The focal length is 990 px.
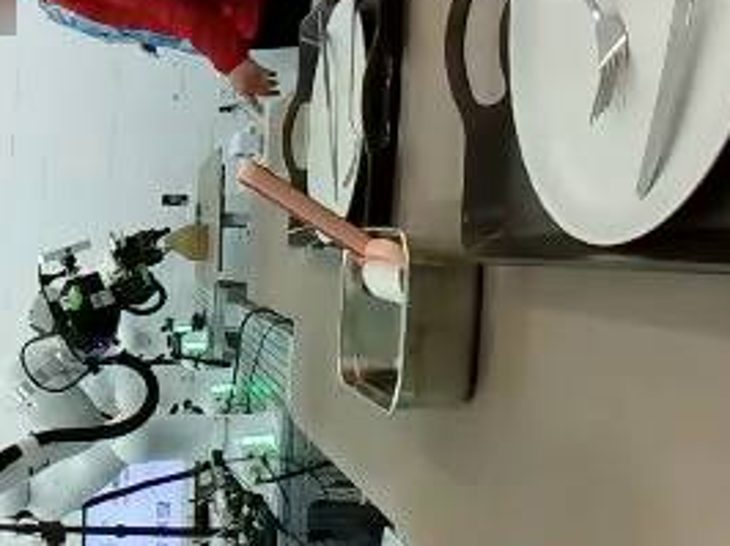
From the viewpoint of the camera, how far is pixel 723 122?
1.220ft

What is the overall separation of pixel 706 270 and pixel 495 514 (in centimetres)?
28.3

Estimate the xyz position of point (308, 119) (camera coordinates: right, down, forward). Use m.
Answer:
(-0.069, -0.196, 1.253)

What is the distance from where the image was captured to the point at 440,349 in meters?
0.656

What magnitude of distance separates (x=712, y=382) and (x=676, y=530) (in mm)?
69

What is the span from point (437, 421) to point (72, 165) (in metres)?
4.298

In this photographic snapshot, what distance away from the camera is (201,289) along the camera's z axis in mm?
4576

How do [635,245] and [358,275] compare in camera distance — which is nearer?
[635,245]

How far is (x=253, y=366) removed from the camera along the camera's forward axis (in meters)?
2.740

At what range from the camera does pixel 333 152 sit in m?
1.076

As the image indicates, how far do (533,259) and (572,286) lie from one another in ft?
0.116

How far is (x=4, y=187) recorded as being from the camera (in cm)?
458.6

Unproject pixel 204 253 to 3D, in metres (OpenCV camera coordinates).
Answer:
(-0.753, -0.093, 4.634)

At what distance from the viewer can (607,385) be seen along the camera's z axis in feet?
1.618

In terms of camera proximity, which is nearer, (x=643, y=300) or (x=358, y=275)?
(x=643, y=300)

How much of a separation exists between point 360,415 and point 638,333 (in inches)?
20.15

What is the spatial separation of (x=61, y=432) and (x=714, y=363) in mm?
1100

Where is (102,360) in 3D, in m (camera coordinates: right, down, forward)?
(-0.368, 0.123, 1.361)

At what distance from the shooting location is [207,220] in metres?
4.676

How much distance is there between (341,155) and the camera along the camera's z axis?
41.20 inches
